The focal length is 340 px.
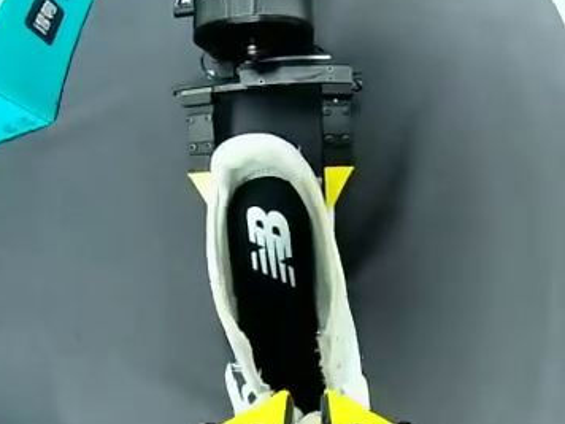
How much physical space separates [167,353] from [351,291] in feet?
0.555

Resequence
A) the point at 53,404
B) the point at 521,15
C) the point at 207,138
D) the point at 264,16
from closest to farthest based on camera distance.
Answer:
the point at 264,16, the point at 207,138, the point at 53,404, the point at 521,15

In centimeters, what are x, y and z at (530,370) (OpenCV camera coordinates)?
(25.1, 15.1, 24.1)

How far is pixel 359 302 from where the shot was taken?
0.261 m

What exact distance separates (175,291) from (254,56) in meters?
0.195

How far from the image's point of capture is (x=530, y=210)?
0.266 metres

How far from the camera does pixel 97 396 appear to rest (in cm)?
26.0

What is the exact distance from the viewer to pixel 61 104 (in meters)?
0.307

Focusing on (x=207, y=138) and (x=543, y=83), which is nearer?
(x=207, y=138)

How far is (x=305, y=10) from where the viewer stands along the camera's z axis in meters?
0.157

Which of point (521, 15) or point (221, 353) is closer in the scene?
point (221, 353)

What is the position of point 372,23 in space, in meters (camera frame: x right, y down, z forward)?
(0.087, -0.201, 0.303)

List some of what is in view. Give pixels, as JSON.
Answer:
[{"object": "insole", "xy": [275, 283]}]

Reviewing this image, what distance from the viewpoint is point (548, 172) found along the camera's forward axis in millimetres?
271

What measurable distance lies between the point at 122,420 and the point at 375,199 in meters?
0.317

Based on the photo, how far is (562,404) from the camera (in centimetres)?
23.1

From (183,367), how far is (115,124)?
0.784 ft

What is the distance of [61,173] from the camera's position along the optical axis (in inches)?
11.56
